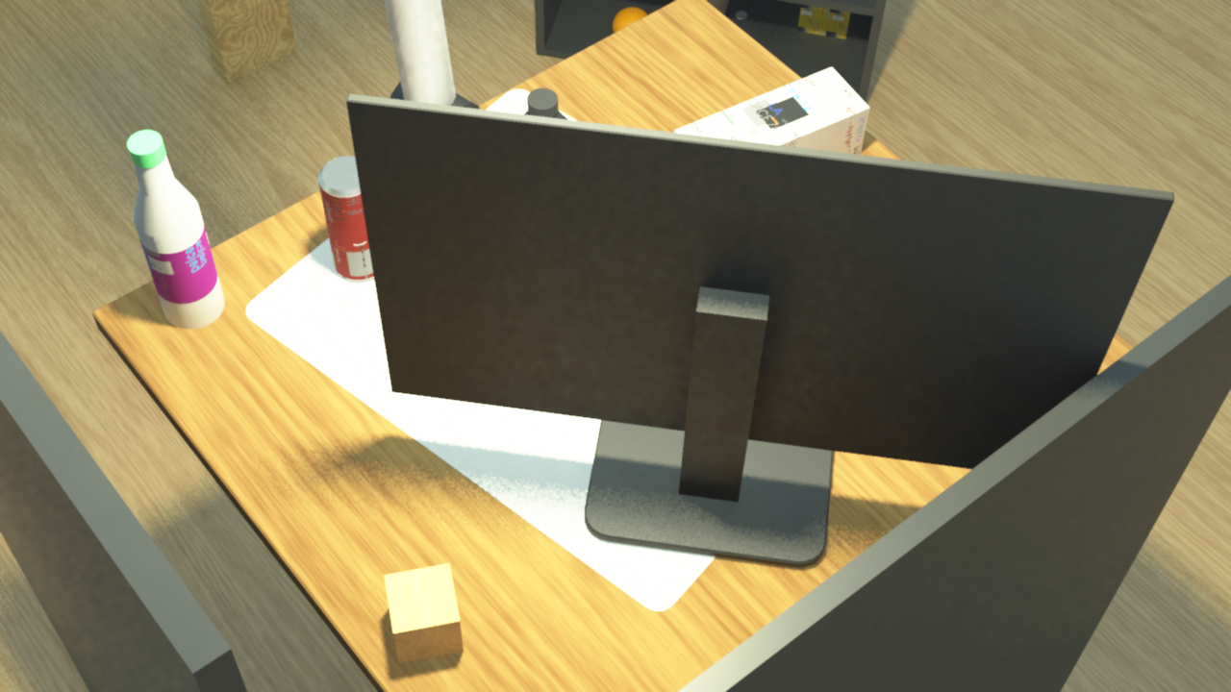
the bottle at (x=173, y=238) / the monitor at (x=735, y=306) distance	55 centimeters
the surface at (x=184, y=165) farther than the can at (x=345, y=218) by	130 centimeters
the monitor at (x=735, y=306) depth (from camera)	126 centimeters
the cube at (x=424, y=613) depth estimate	134 centimeters
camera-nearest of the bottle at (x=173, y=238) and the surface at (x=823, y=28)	the bottle at (x=173, y=238)
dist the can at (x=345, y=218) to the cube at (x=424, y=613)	41 centimeters
